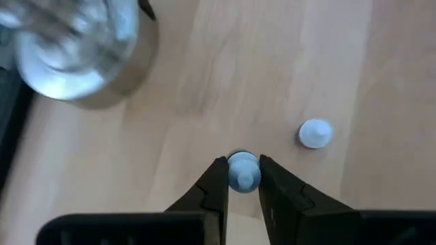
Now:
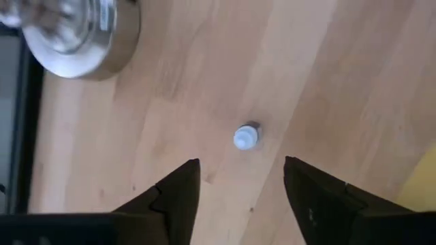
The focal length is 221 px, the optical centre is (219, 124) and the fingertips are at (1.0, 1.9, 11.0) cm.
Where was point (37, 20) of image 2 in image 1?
[42, 29]
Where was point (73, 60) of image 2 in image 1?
[72, 80]
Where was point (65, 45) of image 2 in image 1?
[65, 62]
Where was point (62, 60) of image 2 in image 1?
[58, 80]
